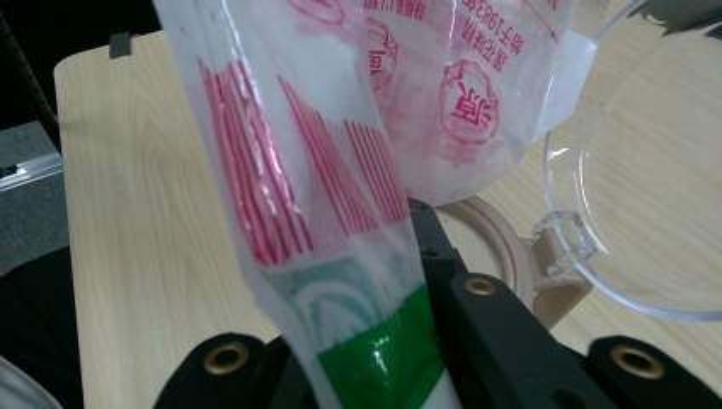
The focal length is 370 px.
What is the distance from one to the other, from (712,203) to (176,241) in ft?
1.210

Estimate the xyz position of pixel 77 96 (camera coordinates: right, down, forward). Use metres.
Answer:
(-0.266, -0.101, 0.345)

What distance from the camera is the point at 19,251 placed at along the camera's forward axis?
38.99 inches

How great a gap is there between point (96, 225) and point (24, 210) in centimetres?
112.9

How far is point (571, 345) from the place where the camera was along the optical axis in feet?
0.663

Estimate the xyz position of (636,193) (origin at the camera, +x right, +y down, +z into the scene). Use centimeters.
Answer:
(19.6, -0.8, 26.1)

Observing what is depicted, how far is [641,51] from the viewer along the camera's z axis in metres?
0.105

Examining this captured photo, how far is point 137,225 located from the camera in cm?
25.8

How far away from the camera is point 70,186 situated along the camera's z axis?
0.280m

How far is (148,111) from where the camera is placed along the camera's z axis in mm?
329

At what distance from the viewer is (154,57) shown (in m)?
0.381

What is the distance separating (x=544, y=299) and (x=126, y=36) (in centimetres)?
47.6

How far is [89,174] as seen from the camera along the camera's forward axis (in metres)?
0.287

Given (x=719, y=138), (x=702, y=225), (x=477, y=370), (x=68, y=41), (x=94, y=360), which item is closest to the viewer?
(x=477, y=370)

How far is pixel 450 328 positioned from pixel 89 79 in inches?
17.03

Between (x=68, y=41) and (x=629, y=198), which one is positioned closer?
(x=629, y=198)

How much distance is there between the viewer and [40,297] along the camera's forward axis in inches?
12.41

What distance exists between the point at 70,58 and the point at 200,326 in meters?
0.350

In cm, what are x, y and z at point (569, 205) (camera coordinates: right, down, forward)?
(7.1, 0.0, 12.6)

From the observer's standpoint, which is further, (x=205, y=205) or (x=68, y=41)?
(x=68, y=41)

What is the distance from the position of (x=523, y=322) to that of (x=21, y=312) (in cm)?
40.2

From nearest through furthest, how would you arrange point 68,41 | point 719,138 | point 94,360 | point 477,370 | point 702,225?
point 477,370 < point 94,360 < point 702,225 < point 719,138 < point 68,41

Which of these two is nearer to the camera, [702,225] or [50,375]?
[702,225]
